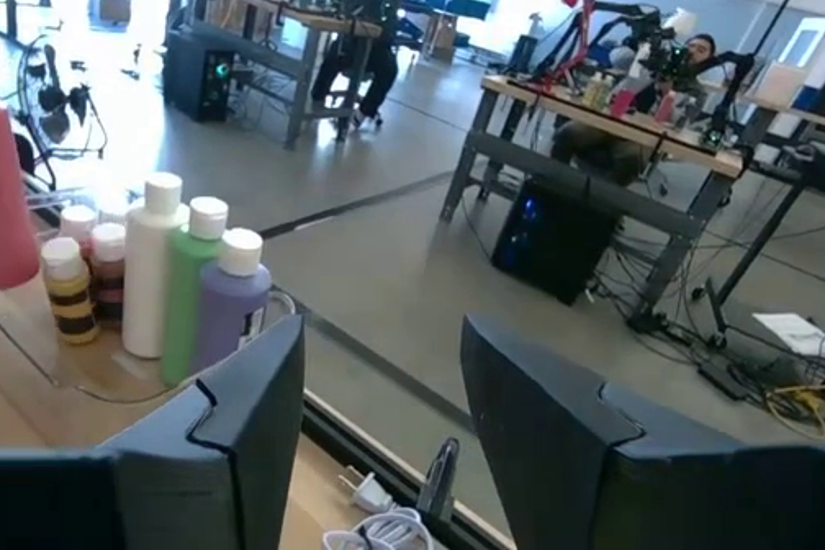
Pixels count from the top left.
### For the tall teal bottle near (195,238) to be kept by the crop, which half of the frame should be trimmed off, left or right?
Right.

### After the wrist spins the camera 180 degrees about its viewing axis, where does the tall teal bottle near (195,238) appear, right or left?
Right.

